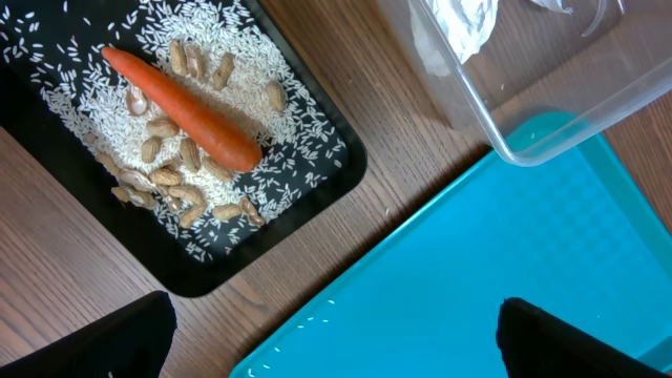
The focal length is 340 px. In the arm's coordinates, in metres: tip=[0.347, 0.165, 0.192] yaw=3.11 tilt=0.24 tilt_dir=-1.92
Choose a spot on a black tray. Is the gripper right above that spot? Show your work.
Black tray: pixel (190, 277)
Going straight down, the gripper lands at: (318, 177)
Error right in the picture ~ -0.107 m
Error up in the picture ~ -0.082 m
Picture right, in the arm's axes = (cos(yaw), sin(yaw)) = (cos(3.11), sin(3.11)) = (-1.000, 0.032)
Picture up, in the arm's axes = (-sin(yaw), cos(yaw)) = (-0.032, -1.000)
Move = error right * picture right + error up * picture up = -0.107 * (-1.000, 0.032) + (-0.082) * (-0.032, -1.000) = (0.110, 0.079) m
Target = tip + move = (0.347, 0.165) + (0.110, 0.079) = (0.457, 0.244) m
Distance to move = sqrt(0.110**2 + 0.079**2) = 0.135 m
Lined up (within 0.02 m)? 0.135 >= 0.02, so no
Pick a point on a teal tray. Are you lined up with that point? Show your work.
Teal tray: pixel (544, 234)
Going straight down, the gripper lands at: (318, 177)
Error right in the picture ~ 0.207 m
Error up in the picture ~ -0.053 m
Picture right, in the arm's axes = (cos(yaw), sin(yaw)) = (cos(3.11), sin(3.11)) = (-1.000, 0.032)
Picture up, in the arm's axes = (-sin(yaw), cos(yaw)) = (-0.032, -1.000)
Move = error right * picture right + error up * picture up = 0.207 * (-1.000, 0.032) + (-0.053) * (-0.032, -1.000) = (-0.205, 0.060) m
Target = tip + move = (0.347, 0.165) + (-0.205, 0.060) = (0.142, 0.225) m
Distance to move = sqrt((-0.205)**2 + 0.060**2) = 0.214 m
Lined up (within 0.02 m)? 0.214 >= 0.02, so no
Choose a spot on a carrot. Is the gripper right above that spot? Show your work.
Carrot: pixel (211, 129)
Going straight down, the gripper lands at: (318, 177)
Error right in the picture ~ -0.077 m
Error up in the picture ~ 0.041 m
Picture right, in the arm's axes = (cos(yaw), sin(yaw)) = (cos(3.11), sin(3.11)) = (-1.000, 0.032)
Picture up, in the arm's axes = (-sin(yaw), cos(yaw)) = (-0.032, -1.000)
Move = error right * picture right + error up * picture up = -0.077 * (-1.000, 0.032) + 0.041 * (-0.032, -1.000) = (0.076, -0.043) m
Target = tip + move = (0.347, 0.165) + (0.076, -0.043) = (0.423, 0.122) m
Distance to move = sqrt(0.076**2 + (-0.043)**2) = 0.087 m
Lined up (within 0.02 m)? 0.087 >= 0.02, so no
